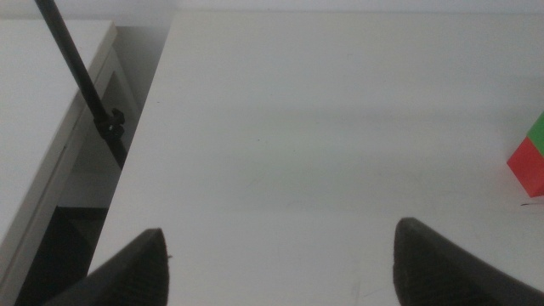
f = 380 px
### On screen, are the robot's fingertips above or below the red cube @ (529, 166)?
The robot's fingertips appear below the red cube @ (529, 166) in the picture.

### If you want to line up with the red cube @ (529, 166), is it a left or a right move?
Right, I think.

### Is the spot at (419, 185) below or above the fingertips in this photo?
The spot at (419, 185) appears above the fingertips in the photo.

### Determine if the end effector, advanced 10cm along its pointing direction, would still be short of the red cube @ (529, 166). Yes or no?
yes

